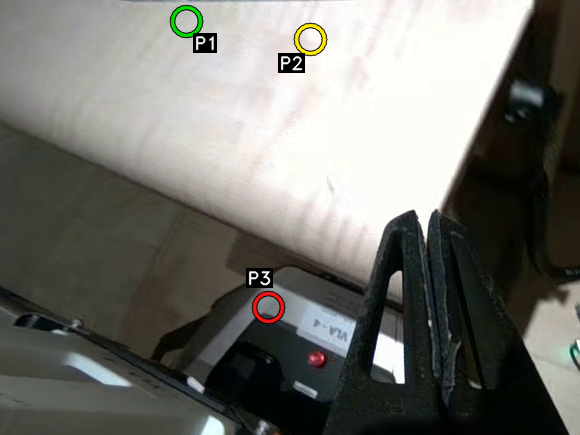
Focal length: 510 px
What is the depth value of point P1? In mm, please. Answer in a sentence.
The camera is separated from point P1 by 409 millimeters.
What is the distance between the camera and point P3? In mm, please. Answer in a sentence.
Measured from the camera, point P3 is 928 millimeters away.
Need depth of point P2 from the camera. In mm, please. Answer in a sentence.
Looking through the camera, point P2 is about 363 millimeters away.
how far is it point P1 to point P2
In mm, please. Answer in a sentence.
The distance separating point P1 and point P2 is roughly 103 millimeters.
